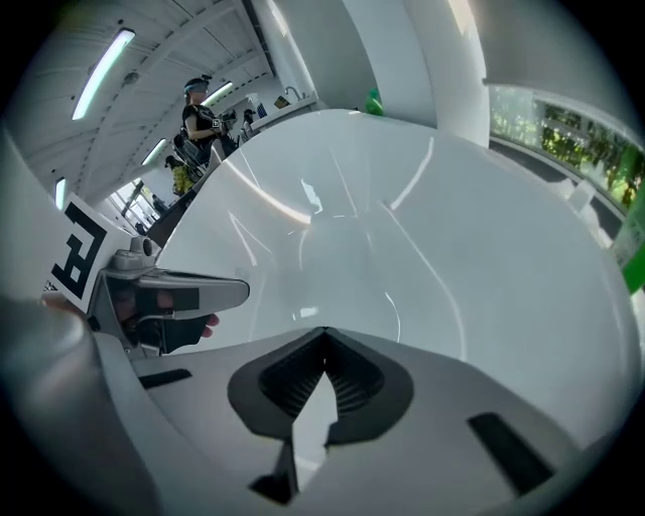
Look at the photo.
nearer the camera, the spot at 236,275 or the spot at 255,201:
The spot at 236,275
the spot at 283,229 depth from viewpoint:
75.6cm
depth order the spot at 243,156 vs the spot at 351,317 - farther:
The spot at 243,156
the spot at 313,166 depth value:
64.2cm
